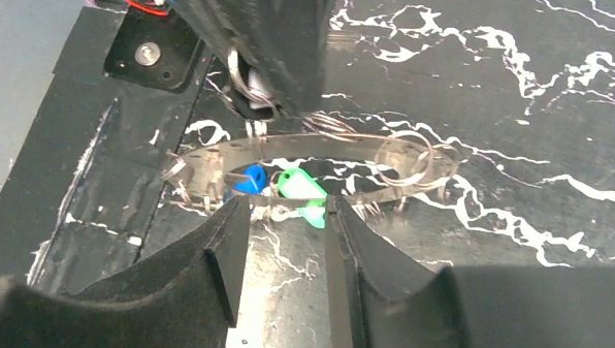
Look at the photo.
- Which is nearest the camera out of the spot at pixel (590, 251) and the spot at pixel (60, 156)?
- the spot at pixel (590, 251)
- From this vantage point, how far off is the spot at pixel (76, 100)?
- ~345 mm
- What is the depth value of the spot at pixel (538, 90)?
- ~313 mm
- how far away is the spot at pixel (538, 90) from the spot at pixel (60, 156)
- ~353 mm
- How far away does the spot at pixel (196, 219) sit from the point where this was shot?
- ~313 mm
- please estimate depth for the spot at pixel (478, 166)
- ~303 mm
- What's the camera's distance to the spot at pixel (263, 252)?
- ~303 mm
